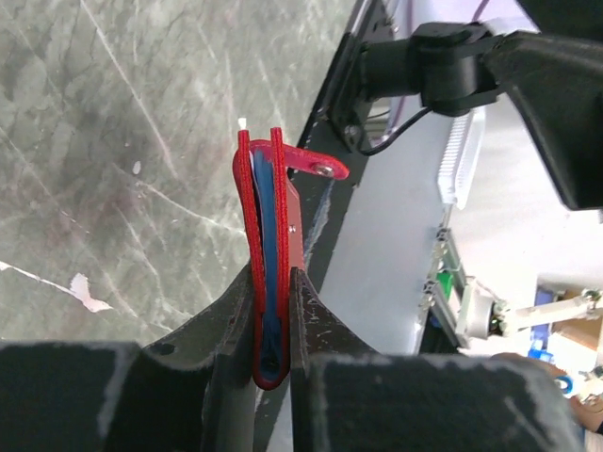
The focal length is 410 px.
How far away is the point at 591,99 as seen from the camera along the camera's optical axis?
132 mm

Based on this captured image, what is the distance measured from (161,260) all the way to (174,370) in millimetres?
253

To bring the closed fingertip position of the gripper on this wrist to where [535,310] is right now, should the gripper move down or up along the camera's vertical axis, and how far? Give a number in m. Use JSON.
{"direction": "down", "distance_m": 0.206}

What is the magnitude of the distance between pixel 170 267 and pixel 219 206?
0.208 ft

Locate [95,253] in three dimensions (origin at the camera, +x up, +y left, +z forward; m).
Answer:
(-0.017, 0.123, 0.239)

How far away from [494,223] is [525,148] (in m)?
0.59

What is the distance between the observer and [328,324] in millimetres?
91

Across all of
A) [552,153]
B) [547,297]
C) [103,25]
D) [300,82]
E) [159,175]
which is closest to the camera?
[552,153]

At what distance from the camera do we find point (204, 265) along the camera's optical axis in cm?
31.4

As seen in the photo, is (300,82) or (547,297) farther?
(547,297)

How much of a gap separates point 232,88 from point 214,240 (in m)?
0.12

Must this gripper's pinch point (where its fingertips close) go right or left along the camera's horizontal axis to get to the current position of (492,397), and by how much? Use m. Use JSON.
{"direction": "right", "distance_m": 0.024}

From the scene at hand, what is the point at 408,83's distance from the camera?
0.45m

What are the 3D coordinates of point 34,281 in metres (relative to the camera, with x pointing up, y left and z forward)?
(-0.029, 0.142, 0.212)

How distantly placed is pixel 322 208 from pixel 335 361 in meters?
0.41

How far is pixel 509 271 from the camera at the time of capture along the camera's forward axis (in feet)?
7.25

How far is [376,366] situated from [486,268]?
245.9 centimetres

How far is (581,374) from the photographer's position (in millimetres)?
1363

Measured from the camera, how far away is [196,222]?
0.997 ft

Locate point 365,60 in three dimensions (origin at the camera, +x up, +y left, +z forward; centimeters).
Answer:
(19.0, -7.3, 46.9)

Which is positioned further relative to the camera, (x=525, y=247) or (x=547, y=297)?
(x=547, y=297)

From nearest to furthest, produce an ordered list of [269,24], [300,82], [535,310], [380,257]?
[269,24] < [300,82] < [380,257] < [535,310]

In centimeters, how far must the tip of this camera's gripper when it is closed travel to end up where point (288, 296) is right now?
3.6

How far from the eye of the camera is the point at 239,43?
1.060ft

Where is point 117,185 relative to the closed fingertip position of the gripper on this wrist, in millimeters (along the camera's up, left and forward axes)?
(43, 104, 98)

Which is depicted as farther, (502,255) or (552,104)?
(502,255)

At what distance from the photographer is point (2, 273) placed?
0.20 m
